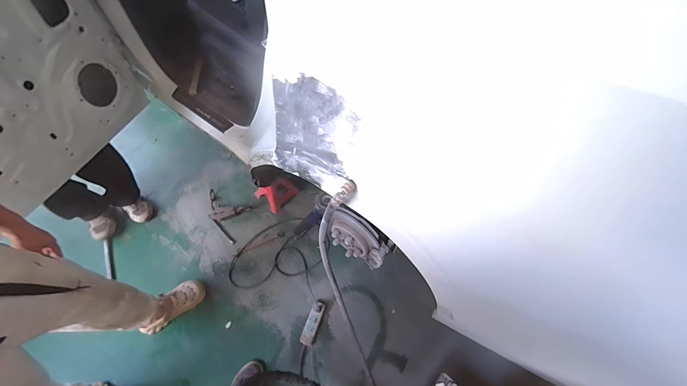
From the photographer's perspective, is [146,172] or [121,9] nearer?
[121,9]

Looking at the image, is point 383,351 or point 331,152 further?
point 383,351

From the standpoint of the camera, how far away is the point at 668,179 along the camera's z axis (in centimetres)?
52.3

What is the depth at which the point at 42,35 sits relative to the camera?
918mm

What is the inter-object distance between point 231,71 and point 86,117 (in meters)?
0.556

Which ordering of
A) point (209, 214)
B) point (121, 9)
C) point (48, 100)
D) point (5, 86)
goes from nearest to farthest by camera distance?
point (5, 86), point (48, 100), point (121, 9), point (209, 214)

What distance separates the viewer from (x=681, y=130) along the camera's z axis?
0.515 m

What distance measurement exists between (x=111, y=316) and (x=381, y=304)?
1026 mm

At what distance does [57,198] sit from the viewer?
4.386ft

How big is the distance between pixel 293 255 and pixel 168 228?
65.6 centimetres

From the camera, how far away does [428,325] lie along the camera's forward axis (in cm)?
119.4

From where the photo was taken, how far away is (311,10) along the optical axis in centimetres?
65.4

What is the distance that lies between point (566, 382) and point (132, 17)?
2208 mm

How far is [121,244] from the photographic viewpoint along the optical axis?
144.1 centimetres

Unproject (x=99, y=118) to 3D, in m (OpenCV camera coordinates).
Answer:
(-0.945, -0.287, 1.147)

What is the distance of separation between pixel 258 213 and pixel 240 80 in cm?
65.4

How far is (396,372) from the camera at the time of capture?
121.8 cm

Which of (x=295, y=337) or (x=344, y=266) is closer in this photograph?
(x=295, y=337)

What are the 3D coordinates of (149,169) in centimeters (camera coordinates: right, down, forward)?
(-115.5, -13.9, 175.7)

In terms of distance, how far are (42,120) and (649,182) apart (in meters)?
1.645

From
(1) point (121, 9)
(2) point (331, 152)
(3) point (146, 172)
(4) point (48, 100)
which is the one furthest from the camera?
(3) point (146, 172)

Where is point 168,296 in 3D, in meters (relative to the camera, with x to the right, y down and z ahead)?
(-0.748, 0.444, 1.267)

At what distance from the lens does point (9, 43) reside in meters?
0.848
